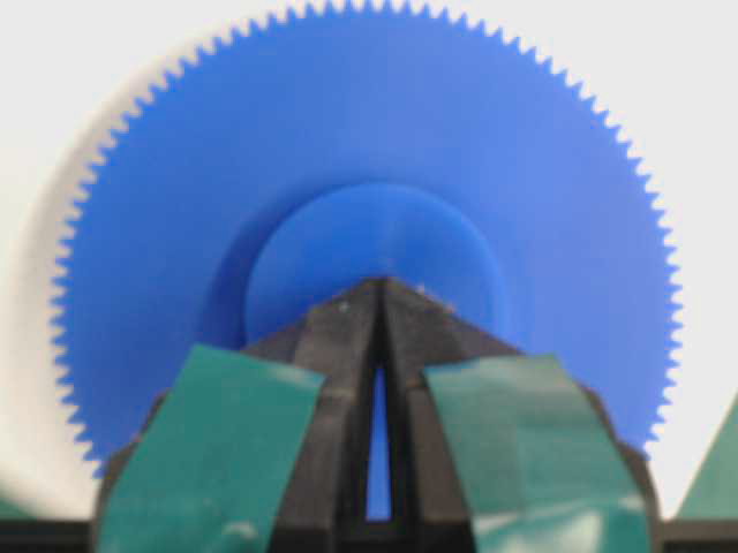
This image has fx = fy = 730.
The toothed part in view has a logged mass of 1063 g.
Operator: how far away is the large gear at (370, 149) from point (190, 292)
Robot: 0.050 metres.
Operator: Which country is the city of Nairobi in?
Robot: Kenya.
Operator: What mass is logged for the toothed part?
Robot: Its logged mass is 1063 g.
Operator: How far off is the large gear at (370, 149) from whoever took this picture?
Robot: 0.161 metres.
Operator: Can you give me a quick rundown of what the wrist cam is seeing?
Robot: The view is looking at a round blue gear with fine teeth around its rim and a raised round hub in the middle. Two dark gripper fingers with green patches come in from the bottom edge and reach over the hub. The background is mostly white, with bits of green in the lower corners.
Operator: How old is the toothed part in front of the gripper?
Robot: Can't tell from the photo.
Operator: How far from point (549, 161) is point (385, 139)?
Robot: 0.036 metres.
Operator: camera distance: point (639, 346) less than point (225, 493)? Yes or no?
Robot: No.
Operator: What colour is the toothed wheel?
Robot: The toothed wheel is blue.
